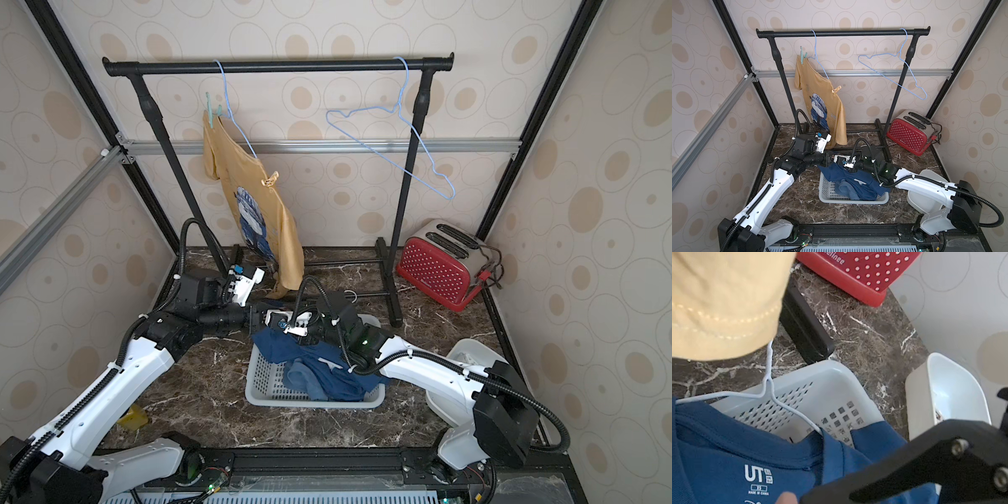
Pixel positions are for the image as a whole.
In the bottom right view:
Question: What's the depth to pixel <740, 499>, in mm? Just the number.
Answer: 209

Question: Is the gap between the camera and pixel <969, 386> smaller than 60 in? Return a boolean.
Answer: True

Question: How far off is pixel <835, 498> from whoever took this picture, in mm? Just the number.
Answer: 102

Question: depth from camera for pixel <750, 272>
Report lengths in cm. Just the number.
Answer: 9.9

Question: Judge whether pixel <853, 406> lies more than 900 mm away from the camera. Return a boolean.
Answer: False

